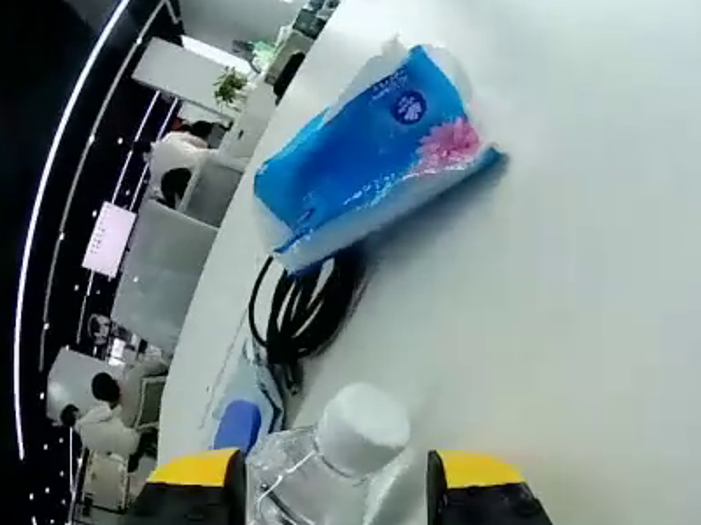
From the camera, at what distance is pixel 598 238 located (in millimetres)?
115

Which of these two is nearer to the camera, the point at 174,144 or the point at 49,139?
the point at 174,144

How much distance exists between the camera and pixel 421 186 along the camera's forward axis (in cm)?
17.7

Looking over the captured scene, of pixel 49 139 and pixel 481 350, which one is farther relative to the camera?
pixel 49 139

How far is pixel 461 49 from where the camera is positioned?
0.794 feet

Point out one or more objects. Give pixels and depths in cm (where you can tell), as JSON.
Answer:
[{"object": "cable", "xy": [300, 298]}, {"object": "tissue pack", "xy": [384, 151], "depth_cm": 19.3}]

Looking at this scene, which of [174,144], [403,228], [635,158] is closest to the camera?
[635,158]

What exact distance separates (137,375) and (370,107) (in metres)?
3.041

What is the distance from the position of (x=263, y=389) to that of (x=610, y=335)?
0.271 metres

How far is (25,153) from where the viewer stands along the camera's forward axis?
2.641 meters

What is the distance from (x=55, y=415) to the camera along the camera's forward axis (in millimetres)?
4061

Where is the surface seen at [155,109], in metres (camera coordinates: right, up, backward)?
(-2.988, 2.461, -4.872)

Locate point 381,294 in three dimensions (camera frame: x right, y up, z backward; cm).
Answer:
(1.9, -1.9, -22.4)

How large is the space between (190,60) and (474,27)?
598.0 centimetres

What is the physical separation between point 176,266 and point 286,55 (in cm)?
250.8

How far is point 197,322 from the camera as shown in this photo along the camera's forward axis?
0.848m

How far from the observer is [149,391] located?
250.7 centimetres

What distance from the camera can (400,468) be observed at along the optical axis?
0.508 ft
